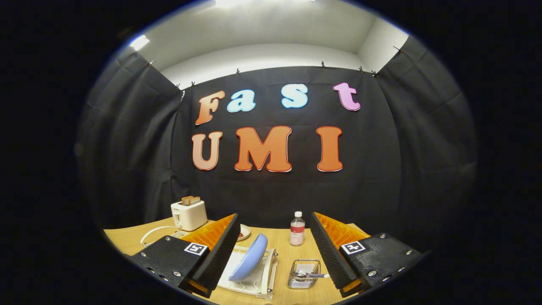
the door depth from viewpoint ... not visible
est. distance the light wooden tabletop at (283,245) to the spot at (272,115) ... 814 mm
the spot at (294,71) depth value ... 860 mm
distance from the spot at (209,186) to the white toaster at (189,214) ... 343 mm
